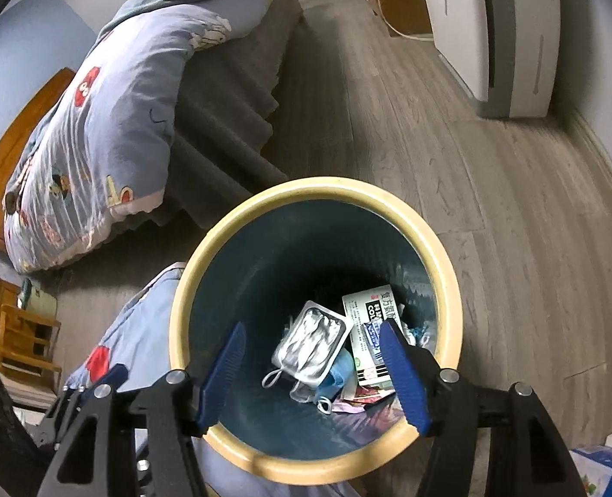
depth order the white medicine box at (369, 318) vs point (159, 428) - farther = the white medicine box at (369, 318)
point-to-point distance the blister pack at (313, 345)–the white medicine box at (369, 318) = 81 millimeters
estimated 3D distance, point (286, 106) to point (149, 320) = 783 millimeters
the blister pack at (313, 345) depth value = 328 millimeters
depth to point (465, 250) = 409 millimeters
